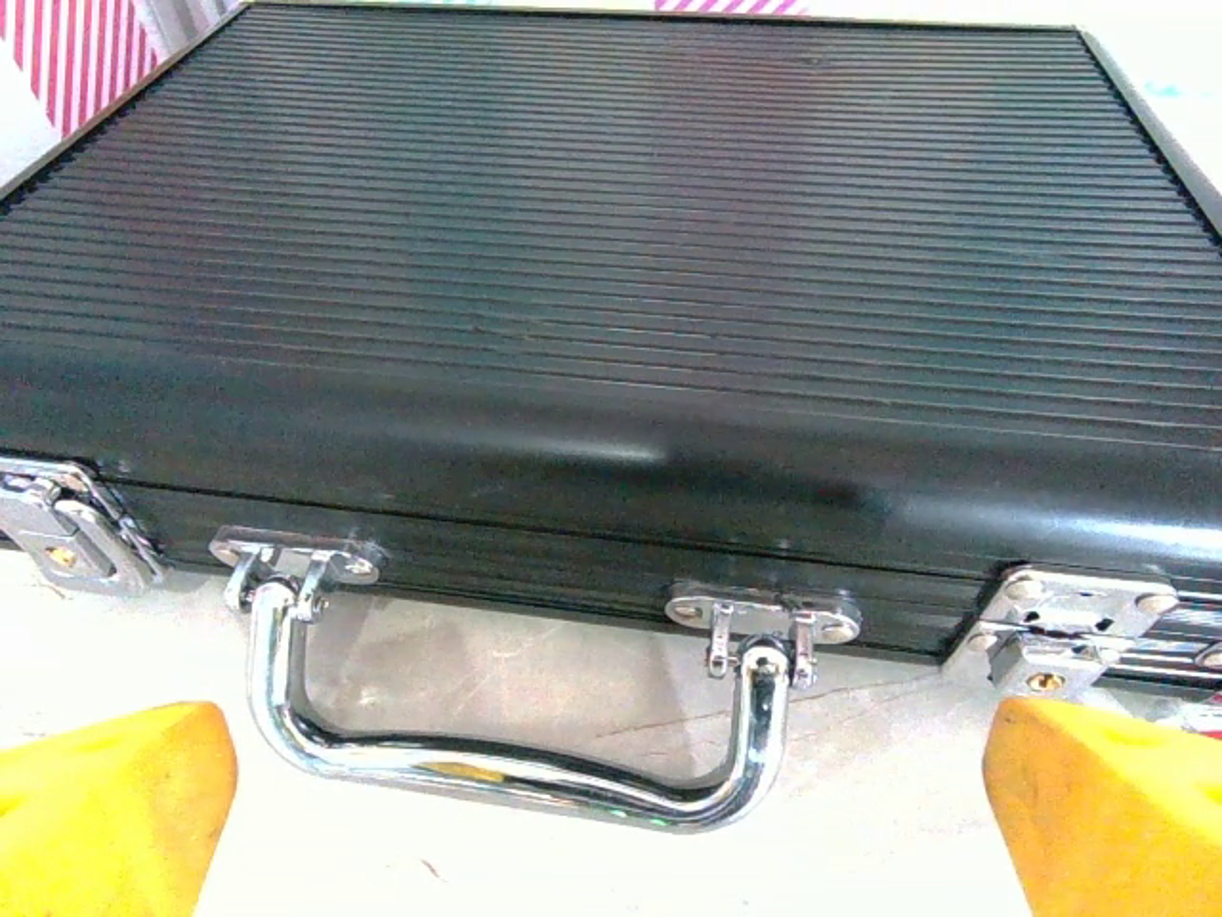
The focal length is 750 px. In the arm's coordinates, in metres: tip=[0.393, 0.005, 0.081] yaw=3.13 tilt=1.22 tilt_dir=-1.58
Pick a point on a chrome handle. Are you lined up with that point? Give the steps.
Chrome handle: pixel (514, 765)
Where the gripper would land if lowered straight down: (604, 885)
Gap right in the image ~ -0.017 m
Gap up in the image ~ 0.019 m
Image right, in the arm's axes = (cos(yaw), sin(yaw)) = (cos(3.13), sin(3.13)) = (-1.000, 0.012)
Image up, in the arm's axes = (-sin(yaw), cos(yaw)) = (-0.012, -1.000)
Move = gap right * image right + gap up * image up = -0.017 * (-1.000, 0.012) + 0.019 * (-0.012, -1.000) = (0.017, -0.019) m
Target = tip + move = (0.393, 0.005) + (0.017, -0.019) = (0.410, -0.014) m
Length of the move = sqrt(0.017**2 + (-0.019)**2) = 0.025 m
Lined up (within 0.02 m)? 0.025 >= 0.02, so no
